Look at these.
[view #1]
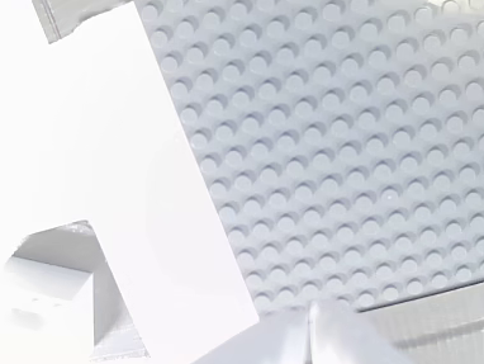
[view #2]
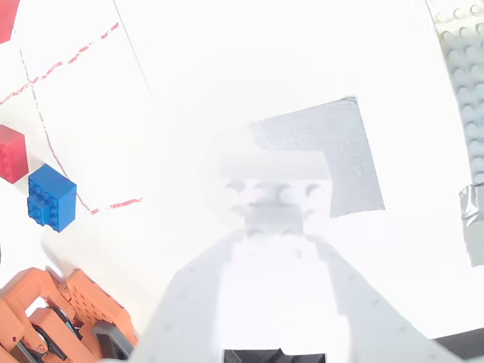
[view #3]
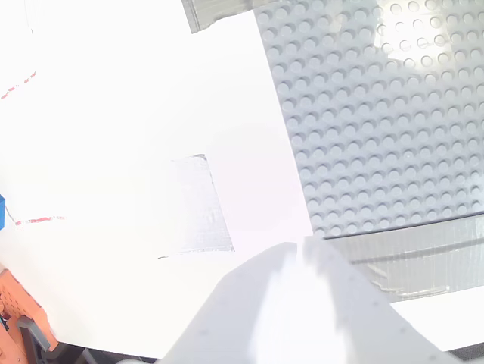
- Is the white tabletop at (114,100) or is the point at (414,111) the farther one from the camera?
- The white tabletop at (114,100)
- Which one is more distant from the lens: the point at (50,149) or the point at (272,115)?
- The point at (50,149)
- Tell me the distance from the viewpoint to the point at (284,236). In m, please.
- About 0.21 m
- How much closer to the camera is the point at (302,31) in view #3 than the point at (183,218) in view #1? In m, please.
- 0.05 m
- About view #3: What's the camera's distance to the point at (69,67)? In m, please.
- About 0.20 m
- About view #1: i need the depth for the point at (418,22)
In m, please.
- About 0.18 m
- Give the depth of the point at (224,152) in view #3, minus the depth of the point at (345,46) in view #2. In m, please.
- 0.04 m
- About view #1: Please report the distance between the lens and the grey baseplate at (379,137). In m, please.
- About 0.20 m
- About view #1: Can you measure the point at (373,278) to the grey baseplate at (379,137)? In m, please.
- About 0.05 m
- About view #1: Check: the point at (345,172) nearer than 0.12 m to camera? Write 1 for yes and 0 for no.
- 0
